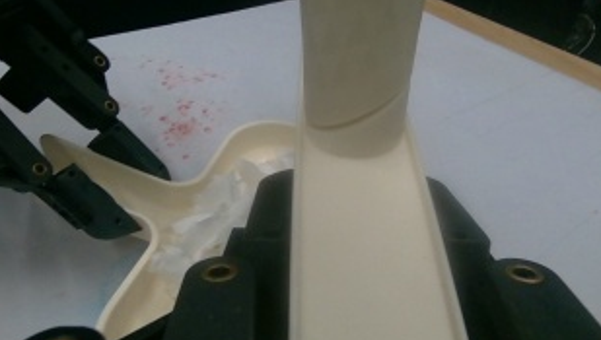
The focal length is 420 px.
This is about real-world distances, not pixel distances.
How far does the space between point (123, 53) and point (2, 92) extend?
199 mm

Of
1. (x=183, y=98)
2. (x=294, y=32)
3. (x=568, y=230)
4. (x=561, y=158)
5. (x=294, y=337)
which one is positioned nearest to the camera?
(x=294, y=337)

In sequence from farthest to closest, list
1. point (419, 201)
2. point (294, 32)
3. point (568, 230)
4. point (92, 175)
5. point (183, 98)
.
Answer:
point (294, 32) → point (183, 98) → point (568, 230) → point (92, 175) → point (419, 201)

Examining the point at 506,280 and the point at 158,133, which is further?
the point at 158,133

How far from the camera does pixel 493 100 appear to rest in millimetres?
344

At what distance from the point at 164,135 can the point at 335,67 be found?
231 mm

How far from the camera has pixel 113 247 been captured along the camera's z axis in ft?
0.728

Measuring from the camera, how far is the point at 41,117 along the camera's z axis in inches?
12.30

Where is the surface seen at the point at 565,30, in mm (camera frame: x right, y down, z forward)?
(989, -523, 1568)

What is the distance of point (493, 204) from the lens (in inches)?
9.85

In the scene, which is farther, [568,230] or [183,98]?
[183,98]

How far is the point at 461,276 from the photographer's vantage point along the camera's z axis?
0.076 m

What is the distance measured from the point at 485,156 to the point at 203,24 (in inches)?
12.31

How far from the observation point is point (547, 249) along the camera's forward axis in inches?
8.83

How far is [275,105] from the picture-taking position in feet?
1.081

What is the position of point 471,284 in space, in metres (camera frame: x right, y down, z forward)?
(0.031, 0.021, 0.075)

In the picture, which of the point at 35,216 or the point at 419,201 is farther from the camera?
the point at 35,216

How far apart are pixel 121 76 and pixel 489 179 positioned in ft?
0.974

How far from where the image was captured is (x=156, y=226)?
19.8 cm

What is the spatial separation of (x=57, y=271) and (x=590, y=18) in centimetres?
194.8

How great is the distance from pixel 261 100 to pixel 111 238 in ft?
0.583

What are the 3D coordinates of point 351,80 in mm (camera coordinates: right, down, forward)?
(11, -19, 91)

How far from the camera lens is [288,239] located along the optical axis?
8.2 centimetres
